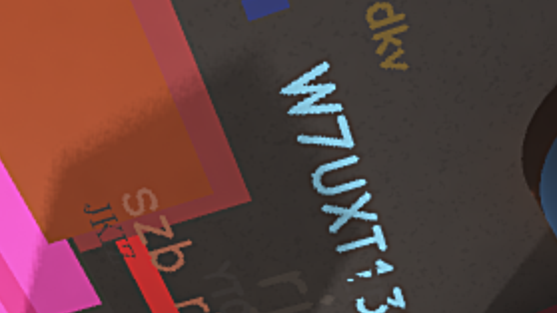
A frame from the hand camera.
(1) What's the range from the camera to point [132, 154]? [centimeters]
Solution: 20.0 cm
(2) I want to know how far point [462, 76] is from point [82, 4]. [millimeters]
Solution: 88 mm
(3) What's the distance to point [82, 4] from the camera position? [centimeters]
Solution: 18.2 cm
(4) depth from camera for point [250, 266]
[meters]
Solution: 0.216 m
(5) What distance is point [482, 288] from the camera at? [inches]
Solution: 8.7 in
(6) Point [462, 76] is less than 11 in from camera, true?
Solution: Yes
